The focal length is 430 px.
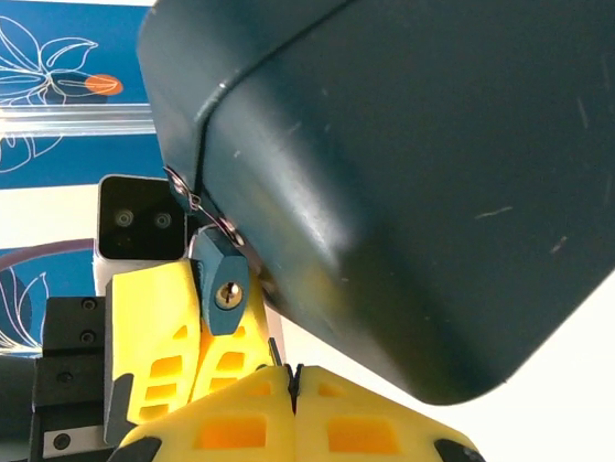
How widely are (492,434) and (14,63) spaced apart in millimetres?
767

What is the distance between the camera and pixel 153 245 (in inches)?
8.23

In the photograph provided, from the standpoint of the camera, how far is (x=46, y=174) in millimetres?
754

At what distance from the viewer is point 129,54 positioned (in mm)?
660

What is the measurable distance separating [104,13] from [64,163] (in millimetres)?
306

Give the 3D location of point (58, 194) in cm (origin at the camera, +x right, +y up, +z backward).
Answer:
(-44.3, 6.5, -75.1)

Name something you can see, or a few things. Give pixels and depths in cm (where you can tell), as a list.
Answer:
- padlock (224, 291): 12.1 cm
- dark-blue box (414, 159)
- key (271, 353): 14.7 cm

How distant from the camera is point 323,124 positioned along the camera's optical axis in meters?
0.07

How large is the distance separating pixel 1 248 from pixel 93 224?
150 mm

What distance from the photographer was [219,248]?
4.72 inches

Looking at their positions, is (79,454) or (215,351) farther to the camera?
(79,454)

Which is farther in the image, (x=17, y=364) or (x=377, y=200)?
(x=17, y=364)

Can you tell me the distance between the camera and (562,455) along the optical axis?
17.8 centimetres

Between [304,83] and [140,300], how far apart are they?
0.09m

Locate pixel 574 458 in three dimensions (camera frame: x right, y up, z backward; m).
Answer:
(0.105, -0.089, -0.172)

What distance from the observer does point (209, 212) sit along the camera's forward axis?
13.2 centimetres

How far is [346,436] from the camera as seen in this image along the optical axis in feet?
0.23

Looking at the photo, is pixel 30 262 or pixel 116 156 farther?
pixel 116 156
